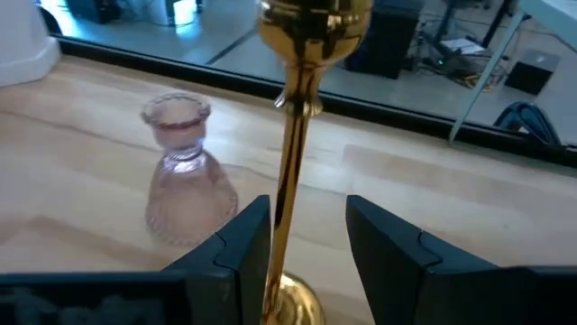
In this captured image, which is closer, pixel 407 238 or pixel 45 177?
pixel 407 238

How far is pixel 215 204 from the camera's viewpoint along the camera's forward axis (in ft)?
0.736

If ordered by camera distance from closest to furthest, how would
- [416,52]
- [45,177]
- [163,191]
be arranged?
[163,191] < [45,177] < [416,52]

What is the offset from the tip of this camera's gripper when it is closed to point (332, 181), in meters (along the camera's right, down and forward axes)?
(0.031, 0.000, 0.160)

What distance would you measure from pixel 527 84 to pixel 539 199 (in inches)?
114.41

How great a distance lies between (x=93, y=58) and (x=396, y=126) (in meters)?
0.414

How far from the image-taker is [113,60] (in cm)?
39.9

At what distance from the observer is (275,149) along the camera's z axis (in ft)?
0.968

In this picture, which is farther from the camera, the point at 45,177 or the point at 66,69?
the point at 66,69

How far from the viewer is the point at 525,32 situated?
11.208 ft

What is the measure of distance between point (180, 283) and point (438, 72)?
3075 millimetres

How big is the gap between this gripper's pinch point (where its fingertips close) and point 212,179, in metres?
0.119

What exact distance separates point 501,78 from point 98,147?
10.505 ft

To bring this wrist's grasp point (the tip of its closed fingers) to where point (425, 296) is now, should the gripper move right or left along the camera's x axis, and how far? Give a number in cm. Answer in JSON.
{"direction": "right", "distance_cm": 1.8}

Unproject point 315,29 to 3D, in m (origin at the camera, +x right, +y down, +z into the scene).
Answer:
(0.006, -0.027, 0.061)

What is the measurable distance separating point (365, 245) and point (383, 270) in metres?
0.011

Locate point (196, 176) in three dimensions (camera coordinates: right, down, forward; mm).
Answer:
(-61, 11, 197)

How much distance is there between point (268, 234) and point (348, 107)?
0.285 metres

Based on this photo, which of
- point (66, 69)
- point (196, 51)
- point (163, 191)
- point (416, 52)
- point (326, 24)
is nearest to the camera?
point (326, 24)

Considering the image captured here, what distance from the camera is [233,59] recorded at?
2.481 meters

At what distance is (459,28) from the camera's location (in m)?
3.129

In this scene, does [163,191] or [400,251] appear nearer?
[400,251]

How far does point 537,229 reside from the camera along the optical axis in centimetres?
24.8

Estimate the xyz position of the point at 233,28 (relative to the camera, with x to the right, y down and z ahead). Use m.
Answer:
(-0.562, -1.378, 3.060)

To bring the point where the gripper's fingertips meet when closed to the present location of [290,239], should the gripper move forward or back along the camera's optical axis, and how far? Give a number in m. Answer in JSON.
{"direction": "forward", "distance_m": 0.109}

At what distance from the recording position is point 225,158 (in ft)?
0.914

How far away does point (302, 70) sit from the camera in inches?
2.67
